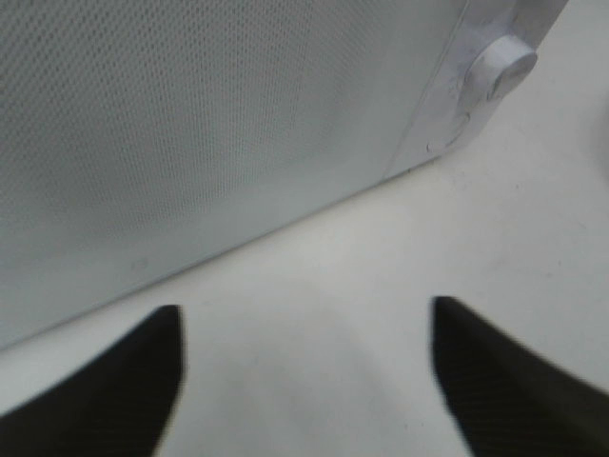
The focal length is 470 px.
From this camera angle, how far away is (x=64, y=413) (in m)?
0.073

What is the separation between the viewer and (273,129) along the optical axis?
0.205m

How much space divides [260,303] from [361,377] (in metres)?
0.075

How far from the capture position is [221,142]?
0.641 ft

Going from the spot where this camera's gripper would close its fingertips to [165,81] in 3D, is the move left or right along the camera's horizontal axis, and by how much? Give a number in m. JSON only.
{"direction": "left", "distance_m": 0.046}

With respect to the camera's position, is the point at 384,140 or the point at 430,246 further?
the point at 430,246

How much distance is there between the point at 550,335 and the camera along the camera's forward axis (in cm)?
29.8

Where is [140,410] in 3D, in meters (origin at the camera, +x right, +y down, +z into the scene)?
(-0.032, 0.040, 0.094)

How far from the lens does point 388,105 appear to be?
23.8 cm

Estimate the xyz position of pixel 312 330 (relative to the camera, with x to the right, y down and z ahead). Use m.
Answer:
(0.006, 0.076, 0.290)

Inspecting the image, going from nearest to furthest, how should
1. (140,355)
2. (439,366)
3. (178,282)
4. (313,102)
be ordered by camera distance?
(140,355) → (439,366) → (313,102) → (178,282)

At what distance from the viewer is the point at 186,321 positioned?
0.283m

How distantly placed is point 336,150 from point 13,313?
0.576 feet

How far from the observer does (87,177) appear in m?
0.178

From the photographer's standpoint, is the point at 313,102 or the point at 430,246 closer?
the point at 313,102

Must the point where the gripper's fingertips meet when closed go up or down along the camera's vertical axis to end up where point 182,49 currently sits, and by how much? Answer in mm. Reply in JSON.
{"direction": "up", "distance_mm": 82}

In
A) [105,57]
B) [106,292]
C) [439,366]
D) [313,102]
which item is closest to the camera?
[439,366]

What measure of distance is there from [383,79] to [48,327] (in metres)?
0.228

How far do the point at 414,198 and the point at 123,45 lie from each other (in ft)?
0.811

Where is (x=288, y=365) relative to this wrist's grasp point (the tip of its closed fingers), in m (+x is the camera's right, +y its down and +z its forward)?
(-0.008, 0.061, 0.156)

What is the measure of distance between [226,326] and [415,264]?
0.129 meters

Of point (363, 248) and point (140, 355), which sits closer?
point (140, 355)

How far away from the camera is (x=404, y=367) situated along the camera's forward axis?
0.924ft

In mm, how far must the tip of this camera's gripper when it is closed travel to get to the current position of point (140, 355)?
42

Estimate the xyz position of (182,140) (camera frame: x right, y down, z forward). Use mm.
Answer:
(-47, -26, 183)

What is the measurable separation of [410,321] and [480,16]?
17.7cm

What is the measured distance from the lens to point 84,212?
0.633 feet
